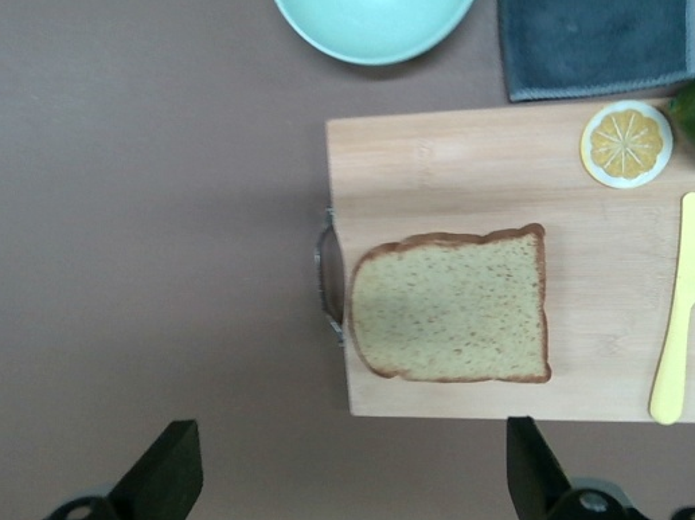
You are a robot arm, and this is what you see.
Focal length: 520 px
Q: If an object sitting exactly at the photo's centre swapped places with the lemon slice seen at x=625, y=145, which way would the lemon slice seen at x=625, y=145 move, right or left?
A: left
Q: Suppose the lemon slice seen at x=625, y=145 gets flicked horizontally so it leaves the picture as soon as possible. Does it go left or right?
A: right
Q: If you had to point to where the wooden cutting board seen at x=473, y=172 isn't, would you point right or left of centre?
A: left
